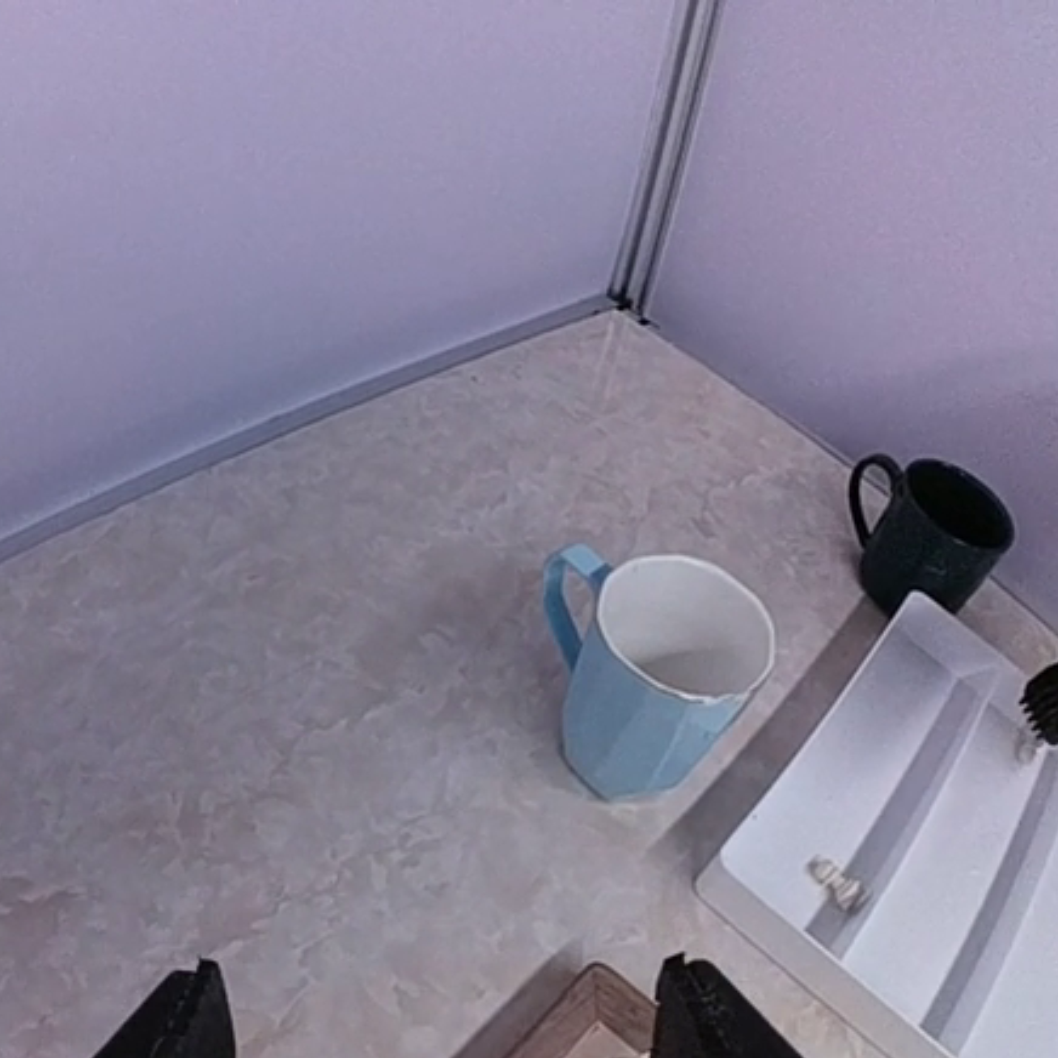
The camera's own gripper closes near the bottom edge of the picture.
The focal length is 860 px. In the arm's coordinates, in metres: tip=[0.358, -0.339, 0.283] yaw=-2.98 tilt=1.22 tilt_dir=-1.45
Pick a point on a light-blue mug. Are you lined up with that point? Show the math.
Light-blue mug: pixel (678, 644)
Going straight down, the gripper lands: below the image
Error right in the image ≈ 0.145 m
Error up in the image ≈ 0.236 m
Image right, in the arm's axes = (cos(yaw), sin(yaw)) = (cos(-2.98), sin(-2.98)) = (-0.987, -0.161)
Image up, in the arm's axes = (-sin(yaw), cos(yaw)) = (0.161, -0.987)
Move = error right × image right + error up × image up = 0.145 × (-0.987, -0.161) + 0.236 × (0.161, -0.987) = (-0.105, -0.256) m
Goal = tip + move = (0.358, -0.339) + (-0.105, -0.256) = (0.253, -0.595) m
Length of the move = √((-0.105)² + (-0.256)²) = 0.277 m
Lined up (within 0.02 m)? 0.277 ≥ 0.02, so no
